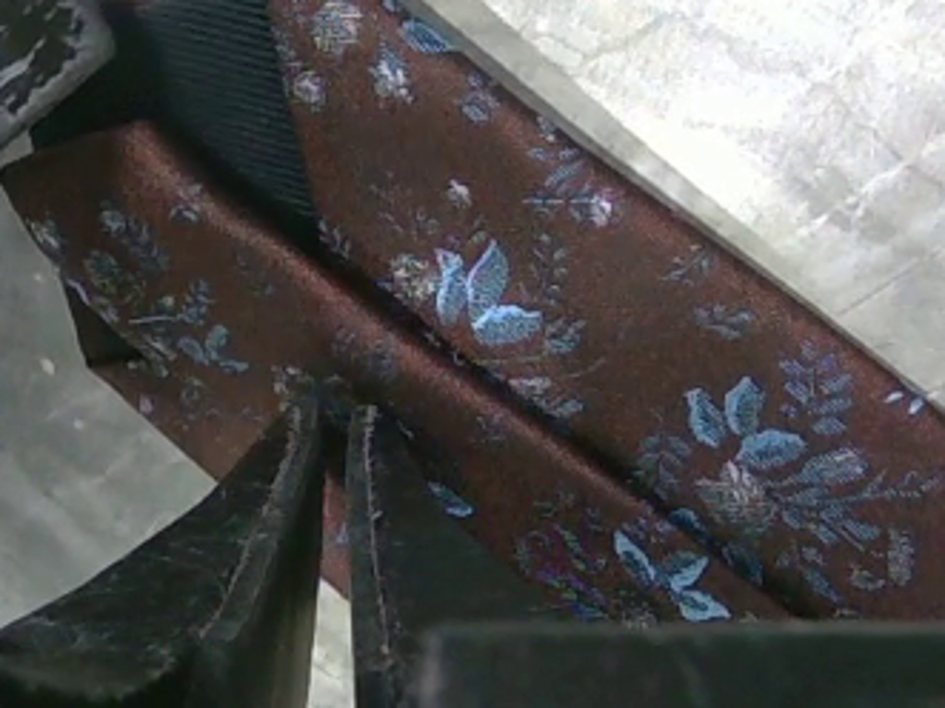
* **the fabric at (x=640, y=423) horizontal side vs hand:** right
